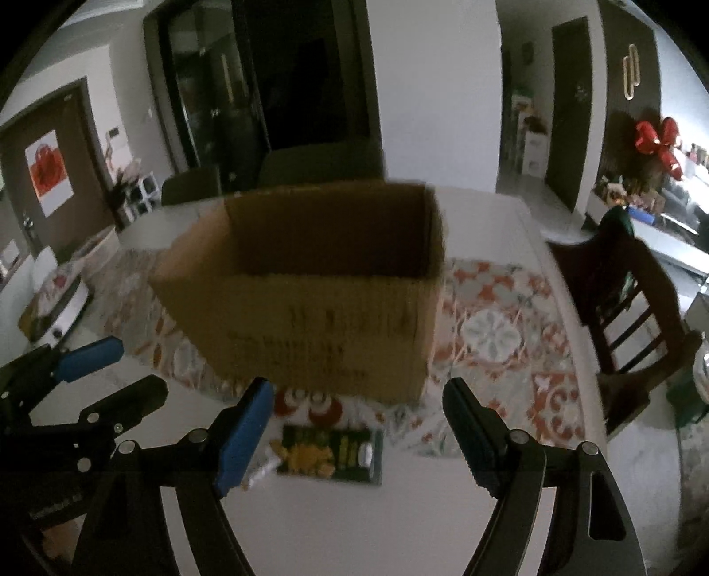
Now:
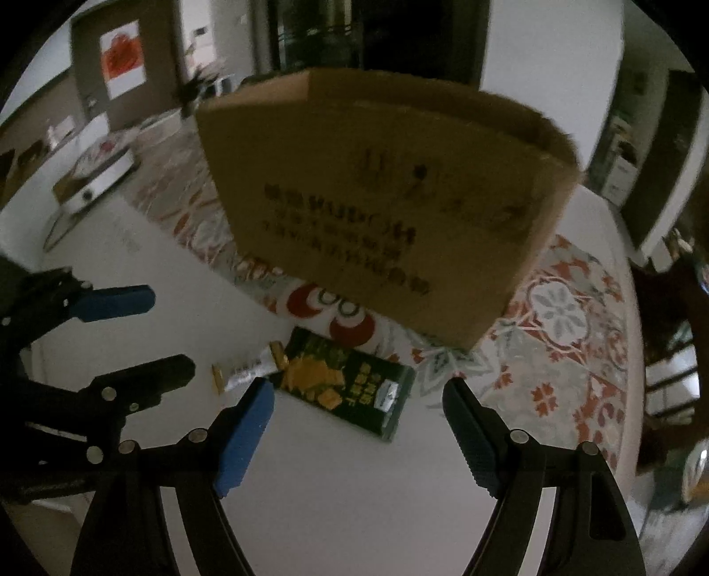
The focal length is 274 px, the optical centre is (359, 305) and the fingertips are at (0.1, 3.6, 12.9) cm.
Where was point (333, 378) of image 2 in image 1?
[324, 454]
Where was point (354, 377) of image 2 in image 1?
[338, 449]
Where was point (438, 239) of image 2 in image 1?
[359, 347]
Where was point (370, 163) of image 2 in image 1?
[295, 315]
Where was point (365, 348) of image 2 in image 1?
[340, 425]
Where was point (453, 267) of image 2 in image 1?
[377, 360]
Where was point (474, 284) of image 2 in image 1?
[396, 366]
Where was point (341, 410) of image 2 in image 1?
[337, 475]
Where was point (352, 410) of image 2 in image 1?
[344, 473]
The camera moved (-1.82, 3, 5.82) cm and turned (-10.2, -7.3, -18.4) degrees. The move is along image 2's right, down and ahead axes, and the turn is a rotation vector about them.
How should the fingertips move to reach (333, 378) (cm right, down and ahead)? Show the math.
Same point in image 1: (324, 454)
Lens distortion: too large to triangulate
Estimated depth: about 16.8 cm
Right of the camera = (x - centre x) * depth / focal length = (333 - 359) * 16.8 / 274 = -1.6 cm
Down from the camera = (y - centre y) * depth / focal length = (378 - 305) * 16.8 / 274 = 4.5 cm
From the fingertips = (right, down, depth) - fingertips = (-1.6, 4.5, 16.8) - (0.1, 3.6, 12.9) = (-1.7, 0.9, 3.9) cm
Between the fingers? no
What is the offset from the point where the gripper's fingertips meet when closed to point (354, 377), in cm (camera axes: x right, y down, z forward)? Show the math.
Same point in image 1: (338, 449)
Lens distortion: too large to triangulate
Estimated depth: about 16.9 cm
Right of the camera: about -0.3 cm
Down from the camera: about 4.6 cm
From the fingertips = (right, down, depth) - fingertips = (-0.3, 4.6, 16.9) - (0.1, 3.6, 12.9) = (-0.4, 1.0, 4.0) cm
Between the fingers? no
